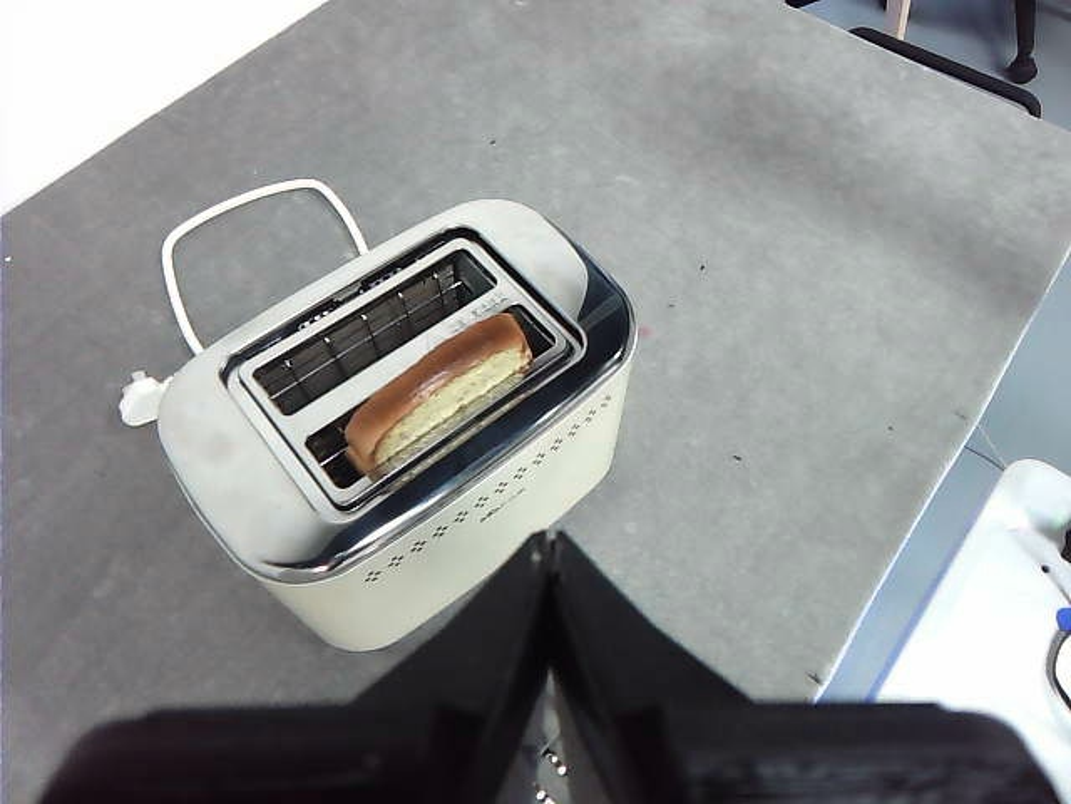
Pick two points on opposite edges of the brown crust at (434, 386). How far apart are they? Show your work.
True span ≈ 10.2 cm
Opposite edges: (347, 450), (518, 326)
Span in the image = √((518 - 347)² + (450 - 326)²) = 211 px
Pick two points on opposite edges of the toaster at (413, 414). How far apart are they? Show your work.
True span ≈ 24.9 cm
Opposite edges: (223, 549), (609, 277)
Span in the image = √((609 - 223)² + (549 - 277)²) = 472 px
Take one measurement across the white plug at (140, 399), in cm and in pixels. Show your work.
True span ≈ 3.9 cm
Opposite edges: (130, 426), (149, 377)
Span in the image = √((149 - 130)² + (426 - 377)²) = 53 px
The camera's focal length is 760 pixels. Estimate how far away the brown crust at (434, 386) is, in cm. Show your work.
Distance = focal length · true span / span in the image = 760 · 10.2 / 211 = 36.7 cm
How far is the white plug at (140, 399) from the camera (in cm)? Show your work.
Distance = focal length · true span / span in the image = 760 · 3.9 / 53 = 55.9 cm
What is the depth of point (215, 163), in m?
0.723
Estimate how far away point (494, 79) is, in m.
0.790
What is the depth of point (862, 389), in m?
0.614
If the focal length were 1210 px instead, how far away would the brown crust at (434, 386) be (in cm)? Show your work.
Distance = focal length · true span / span in the image = 1210 · 10.2 / 211 = 58.5 cm
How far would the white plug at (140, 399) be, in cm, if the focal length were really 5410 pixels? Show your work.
Distance = focal length · true span / span in the image = 5410 · 3.9 / 53 = 398.1 cm
